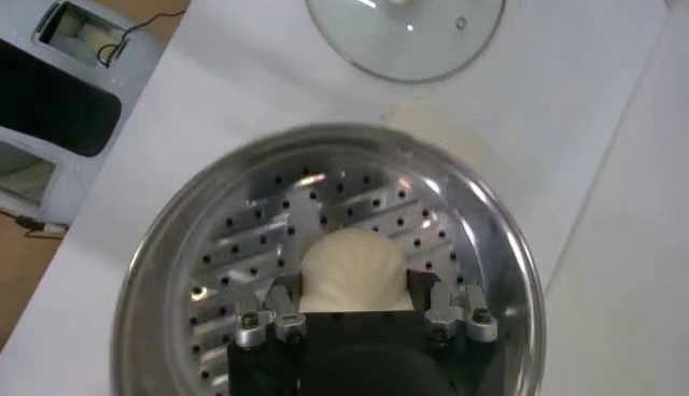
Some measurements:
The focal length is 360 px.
Q1. Give me the range from the camera to the point at x=526, y=124. (Unit: centimetres)
A1. 50cm.

Q2. Straight-line distance, the point at x=297, y=192 to the steamer seen at x=163, y=274? (Unit: centimetres)
A2. 12cm.

Q3. The steamer seen at x=163, y=274 is how far from the camera? (Unit: centimetres)
A3. 27cm.

